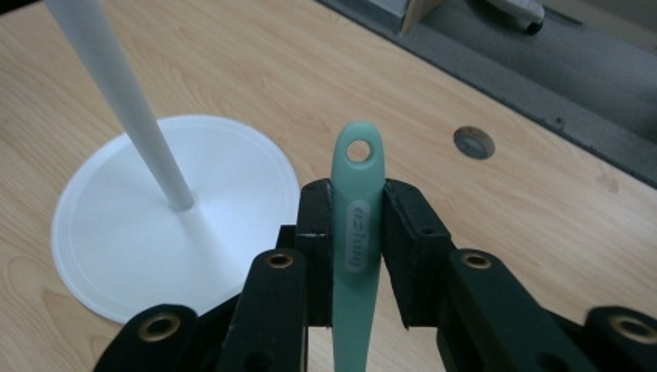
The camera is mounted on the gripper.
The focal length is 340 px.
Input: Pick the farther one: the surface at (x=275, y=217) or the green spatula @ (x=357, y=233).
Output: the surface at (x=275, y=217)
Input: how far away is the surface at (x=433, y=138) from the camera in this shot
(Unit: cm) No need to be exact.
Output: 39cm
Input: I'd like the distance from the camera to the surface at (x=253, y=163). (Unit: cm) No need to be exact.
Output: 33cm
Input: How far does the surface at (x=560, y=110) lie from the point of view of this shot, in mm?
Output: 1356mm
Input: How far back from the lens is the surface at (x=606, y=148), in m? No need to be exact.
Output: 1.27m
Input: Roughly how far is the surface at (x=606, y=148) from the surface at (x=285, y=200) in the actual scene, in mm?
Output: 1469mm
